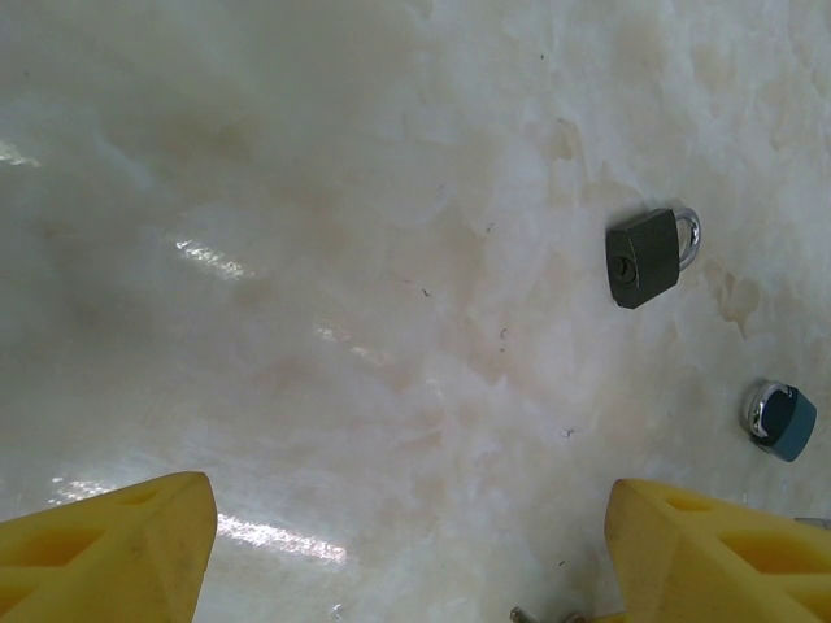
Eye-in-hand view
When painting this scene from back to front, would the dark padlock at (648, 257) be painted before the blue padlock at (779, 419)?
No
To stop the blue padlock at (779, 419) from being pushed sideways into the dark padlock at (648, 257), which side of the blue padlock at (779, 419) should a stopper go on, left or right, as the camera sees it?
Left
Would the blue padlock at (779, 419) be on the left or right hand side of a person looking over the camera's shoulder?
Right
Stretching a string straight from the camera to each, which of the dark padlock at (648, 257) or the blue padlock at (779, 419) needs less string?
The dark padlock
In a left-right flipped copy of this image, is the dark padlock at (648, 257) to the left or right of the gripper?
Left
